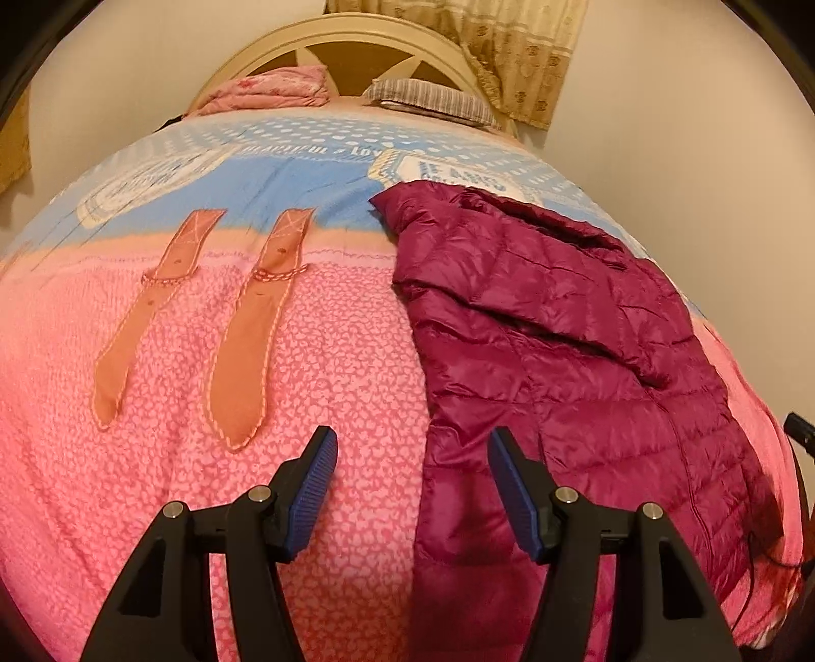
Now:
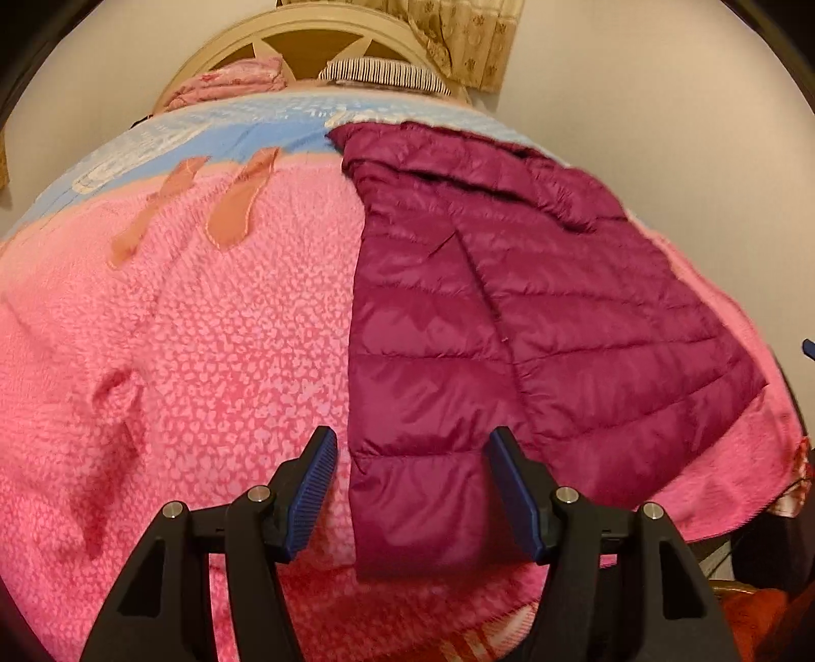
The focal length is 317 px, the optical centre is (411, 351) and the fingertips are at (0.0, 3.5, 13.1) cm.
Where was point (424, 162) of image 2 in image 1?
[500, 292]
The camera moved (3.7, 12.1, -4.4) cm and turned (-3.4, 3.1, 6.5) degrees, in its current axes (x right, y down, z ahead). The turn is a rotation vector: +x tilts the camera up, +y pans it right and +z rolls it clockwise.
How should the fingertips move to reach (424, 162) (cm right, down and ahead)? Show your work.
Match in image 1: (500, 292)
Lens distortion: too large to triangulate
Depth by eye: about 26.8 cm
Right of the camera: about 1.2 cm
Down from the camera: about -18.3 cm
From the fingertips = (right, down, depth) - fingertips = (1.2, -18.3, 26.8) - (0.0, 3.5, 13.1) = (1.2, -21.8, 13.7) cm
Between the fingers? no
